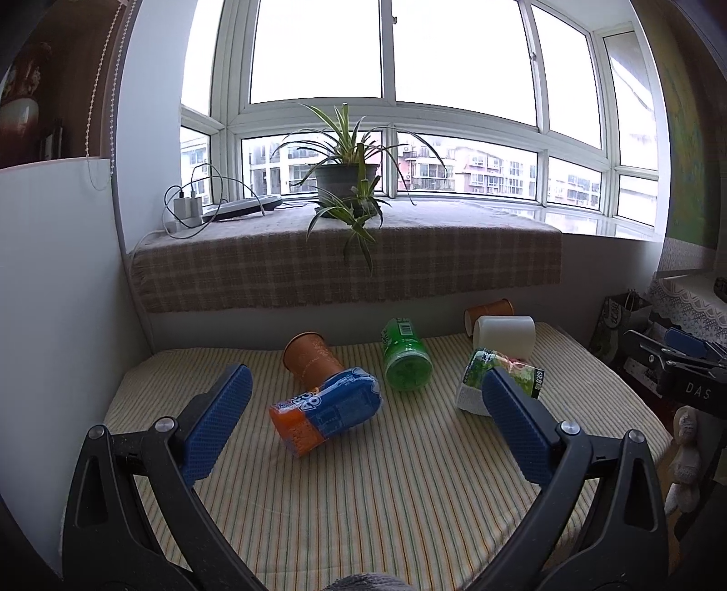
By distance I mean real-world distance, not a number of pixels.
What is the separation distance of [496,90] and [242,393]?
5.377 ft

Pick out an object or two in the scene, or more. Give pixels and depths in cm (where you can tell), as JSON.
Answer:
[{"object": "striped worktop", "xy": [364, 500], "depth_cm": 21.8}, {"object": "green juice-label cup", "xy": [482, 378]}, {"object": "blue-and-orange labelled cup", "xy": [325, 416], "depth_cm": 26.7}, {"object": "copper cup", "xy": [311, 359], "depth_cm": 35.2}]

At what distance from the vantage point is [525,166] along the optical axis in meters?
1.245

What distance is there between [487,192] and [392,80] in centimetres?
72.2

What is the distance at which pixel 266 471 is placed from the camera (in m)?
0.246

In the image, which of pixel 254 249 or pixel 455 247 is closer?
pixel 254 249

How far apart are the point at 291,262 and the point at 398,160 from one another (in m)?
0.922

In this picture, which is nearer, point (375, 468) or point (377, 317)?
point (375, 468)

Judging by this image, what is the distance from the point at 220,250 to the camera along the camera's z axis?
433 mm

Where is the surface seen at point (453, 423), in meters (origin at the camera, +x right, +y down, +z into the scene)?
(0.113, 0.168, 0.312)

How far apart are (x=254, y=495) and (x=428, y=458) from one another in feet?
0.632

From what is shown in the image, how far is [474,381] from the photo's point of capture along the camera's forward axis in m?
0.292

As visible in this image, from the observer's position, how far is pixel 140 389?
33.2 centimetres

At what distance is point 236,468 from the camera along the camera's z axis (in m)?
0.241

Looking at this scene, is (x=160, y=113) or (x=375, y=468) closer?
(x=375, y=468)

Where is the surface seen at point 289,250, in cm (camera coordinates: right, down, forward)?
(-12.4, -6.5, 45.3)

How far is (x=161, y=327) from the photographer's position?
0.466 metres

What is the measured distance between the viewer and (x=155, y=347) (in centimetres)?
47.7
